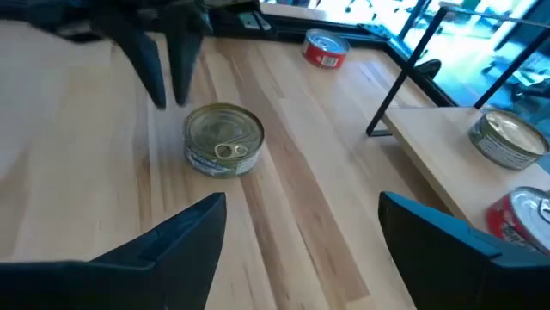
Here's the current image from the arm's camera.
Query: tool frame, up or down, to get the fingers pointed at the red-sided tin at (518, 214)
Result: It's down in the gripper's frame.
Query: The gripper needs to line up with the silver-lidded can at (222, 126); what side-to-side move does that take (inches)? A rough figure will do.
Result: 3in left.
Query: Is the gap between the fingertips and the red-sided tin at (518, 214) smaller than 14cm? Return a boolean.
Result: False
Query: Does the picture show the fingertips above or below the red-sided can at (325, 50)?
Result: In the picture, the fingertips are below the red-sided can at (325, 50).
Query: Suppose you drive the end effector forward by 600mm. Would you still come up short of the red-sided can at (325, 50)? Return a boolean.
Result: False
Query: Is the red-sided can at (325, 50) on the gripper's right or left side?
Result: Going by the photo, right.
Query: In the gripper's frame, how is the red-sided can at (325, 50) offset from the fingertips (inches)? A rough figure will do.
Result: Move 3in right, 2in up and 17in forward.
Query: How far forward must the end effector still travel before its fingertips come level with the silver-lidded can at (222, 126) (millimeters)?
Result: Estimated 196mm.
